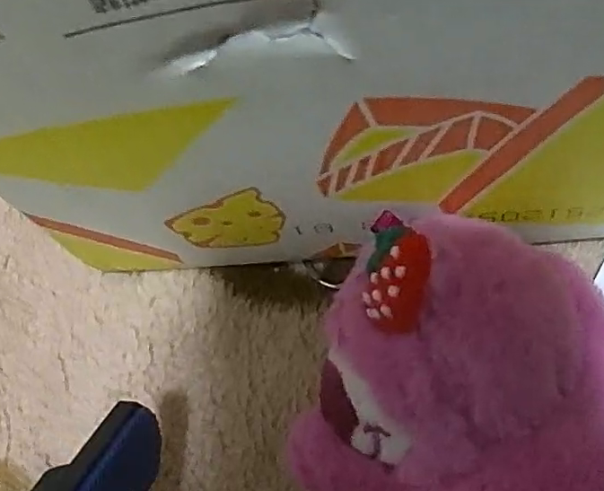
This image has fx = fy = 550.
camera depth of pixel (431, 448): 3 inches
pixel (478, 294) z distance from camera: 3 inches
3D distance between pixel (280, 416) and pixel (301, 101): 3 inches
